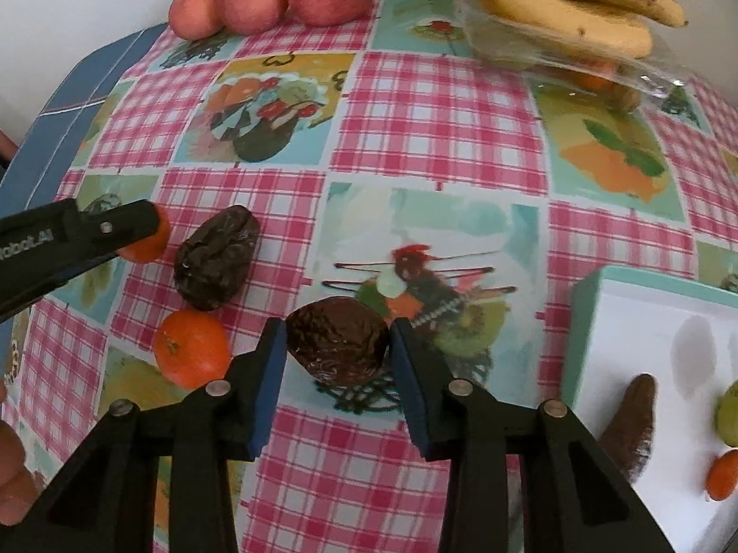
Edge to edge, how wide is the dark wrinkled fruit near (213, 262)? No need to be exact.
Maybe 3 cm.

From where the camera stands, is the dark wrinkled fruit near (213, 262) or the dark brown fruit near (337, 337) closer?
Looks like the dark brown fruit.

